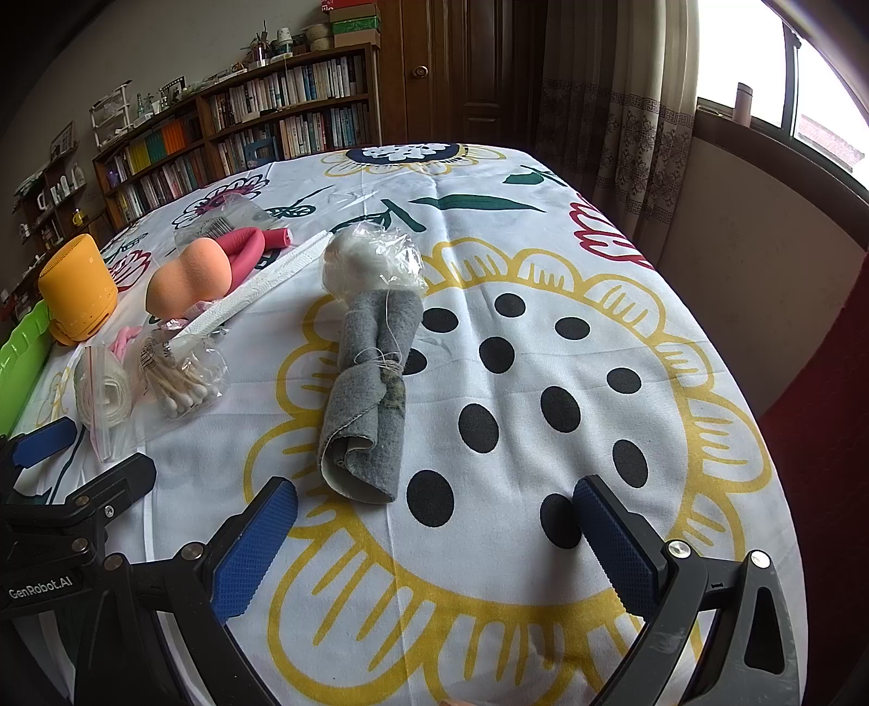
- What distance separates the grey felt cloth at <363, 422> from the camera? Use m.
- approx. 0.102 meters
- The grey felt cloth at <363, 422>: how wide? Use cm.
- approx. 2.6 centimeters
